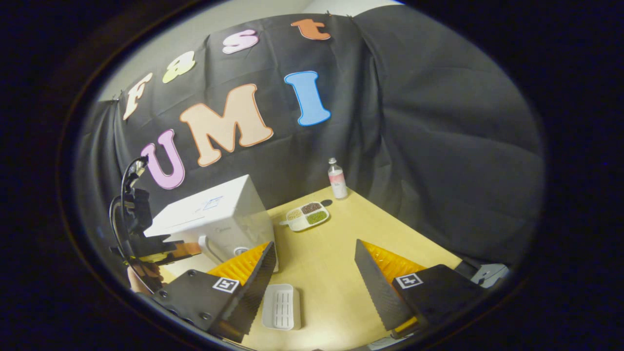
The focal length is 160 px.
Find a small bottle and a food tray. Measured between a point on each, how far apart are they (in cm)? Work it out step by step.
Small bottle: at (337, 176), depth ≈ 58.8 cm
Food tray: at (310, 212), depth ≈ 58.6 cm
Gap in the image plane ≈ 18.8 cm
Depth gap = 58.8 − 58.6 = 0.2 cm
Total distance = √(gap in the image plane² + depth gap²) = √(18.8² + 0.2²) = 18.8 cm
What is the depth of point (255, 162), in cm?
63.1
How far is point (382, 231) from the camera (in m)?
0.391
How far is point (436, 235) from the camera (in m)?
0.611
